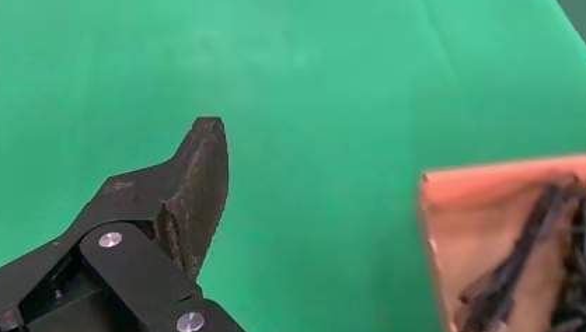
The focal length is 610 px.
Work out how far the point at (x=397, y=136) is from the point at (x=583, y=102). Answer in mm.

185 mm.

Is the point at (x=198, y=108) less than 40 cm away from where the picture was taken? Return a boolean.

False

